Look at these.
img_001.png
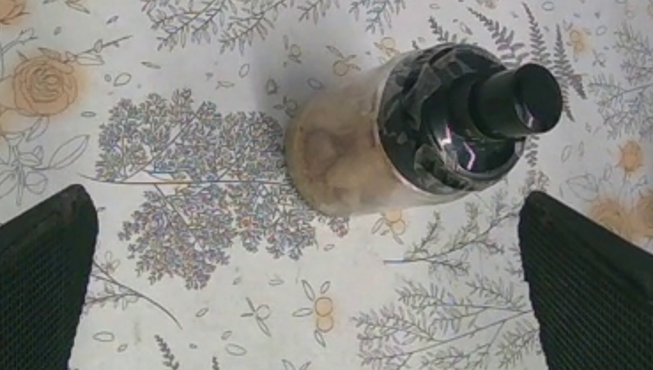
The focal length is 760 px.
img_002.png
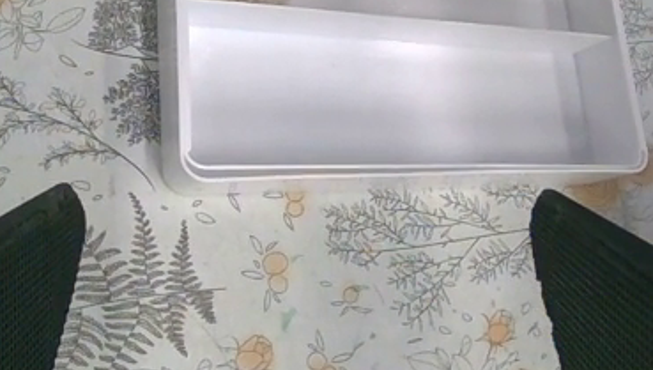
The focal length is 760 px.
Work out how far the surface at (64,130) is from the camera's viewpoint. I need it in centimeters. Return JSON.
{"value_cm": 35}

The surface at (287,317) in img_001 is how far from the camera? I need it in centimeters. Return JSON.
{"value_cm": 37}

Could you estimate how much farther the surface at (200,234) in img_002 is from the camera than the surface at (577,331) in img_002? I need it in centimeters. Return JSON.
{"value_cm": 24}

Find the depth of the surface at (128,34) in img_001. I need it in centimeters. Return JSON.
{"value_cm": 34}

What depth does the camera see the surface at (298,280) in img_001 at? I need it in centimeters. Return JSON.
{"value_cm": 37}

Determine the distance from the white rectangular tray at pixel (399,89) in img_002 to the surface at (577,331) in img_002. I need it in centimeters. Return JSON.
{"value_cm": 30}

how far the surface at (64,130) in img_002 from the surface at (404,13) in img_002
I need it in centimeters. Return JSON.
{"value_cm": 20}

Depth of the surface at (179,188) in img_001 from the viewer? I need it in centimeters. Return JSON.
{"value_cm": 35}

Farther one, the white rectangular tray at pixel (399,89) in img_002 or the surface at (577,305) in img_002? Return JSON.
{"value": "white rectangular tray at pixel (399,89) in img_002"}

